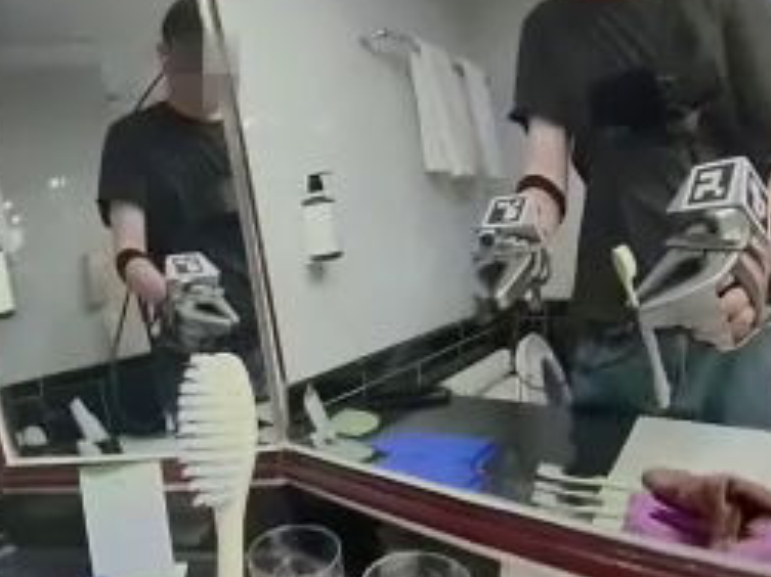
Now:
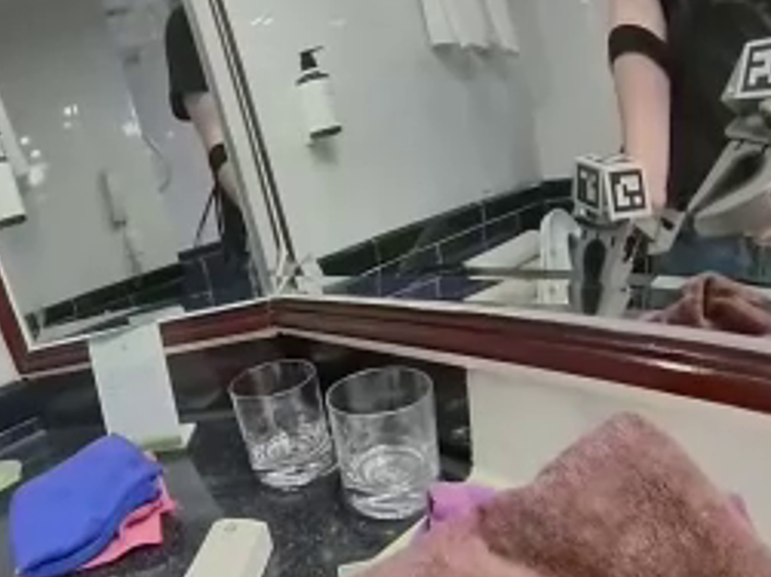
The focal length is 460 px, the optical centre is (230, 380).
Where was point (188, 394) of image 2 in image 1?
[179, 530]
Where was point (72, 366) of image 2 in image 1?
[54, 487]
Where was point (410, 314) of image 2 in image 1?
[429, 496]
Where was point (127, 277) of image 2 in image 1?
[99, 362]
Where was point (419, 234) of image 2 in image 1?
[400, 354]
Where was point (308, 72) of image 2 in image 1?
[315, 194]
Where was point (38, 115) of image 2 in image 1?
[28, 188]
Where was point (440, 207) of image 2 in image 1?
[422, 328]
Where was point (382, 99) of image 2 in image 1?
[377, 221]
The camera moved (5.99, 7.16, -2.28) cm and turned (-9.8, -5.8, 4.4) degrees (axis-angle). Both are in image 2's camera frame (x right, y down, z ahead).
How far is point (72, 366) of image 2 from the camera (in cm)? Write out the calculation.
Same point in image 1: (54, 487)
Lens distortion: too large to triangulate
Estimated depth ≈ 61.1 cm
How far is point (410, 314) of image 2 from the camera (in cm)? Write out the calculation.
Same point in image 1: (429, 496)
Lens distortion: too large to triangulate
Estimated depth ≈ 33.8 cm
